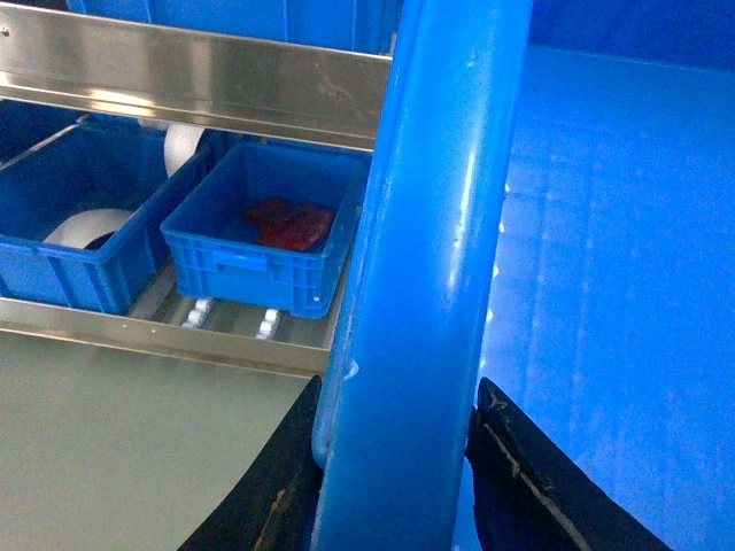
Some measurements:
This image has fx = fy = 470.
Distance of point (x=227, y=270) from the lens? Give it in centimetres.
83.8
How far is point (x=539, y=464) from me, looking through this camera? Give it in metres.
0.068
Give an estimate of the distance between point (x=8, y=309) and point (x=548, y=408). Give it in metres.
0.967
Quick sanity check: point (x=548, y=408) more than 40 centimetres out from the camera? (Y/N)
N
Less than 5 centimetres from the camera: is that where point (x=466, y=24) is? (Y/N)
N
